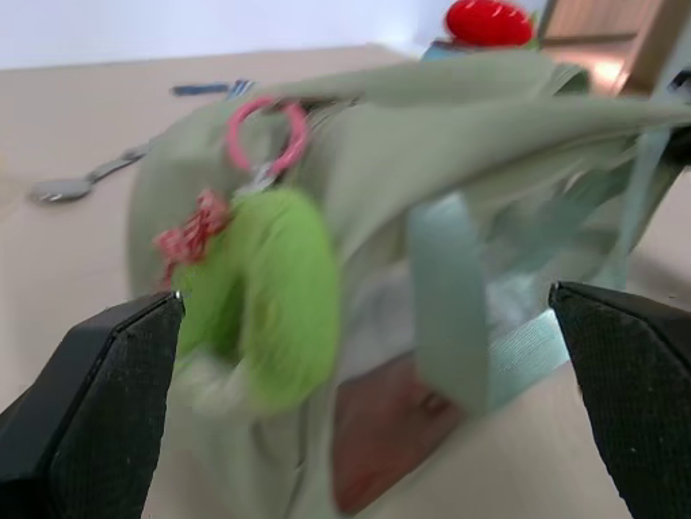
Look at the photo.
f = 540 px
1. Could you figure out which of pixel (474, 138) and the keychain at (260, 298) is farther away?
Pixel (474, 138)
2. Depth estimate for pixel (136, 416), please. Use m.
0.08 meters
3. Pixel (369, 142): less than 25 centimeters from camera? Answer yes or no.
Yes
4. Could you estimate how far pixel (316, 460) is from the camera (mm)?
158 millimeters
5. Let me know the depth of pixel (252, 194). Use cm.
13 centimeters
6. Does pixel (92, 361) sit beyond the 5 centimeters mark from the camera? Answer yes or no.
Yes
